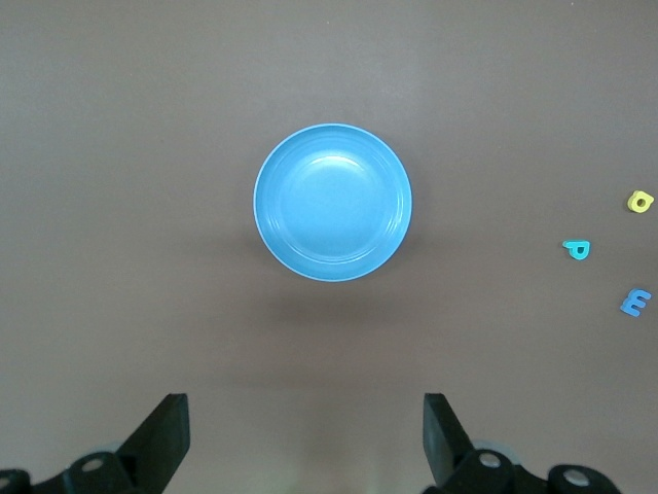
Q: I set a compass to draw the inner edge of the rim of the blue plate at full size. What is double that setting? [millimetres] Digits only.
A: 186
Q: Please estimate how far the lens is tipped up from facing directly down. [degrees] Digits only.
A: 13
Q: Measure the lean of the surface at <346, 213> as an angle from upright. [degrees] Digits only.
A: 88
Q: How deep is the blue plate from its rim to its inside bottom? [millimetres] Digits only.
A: 19
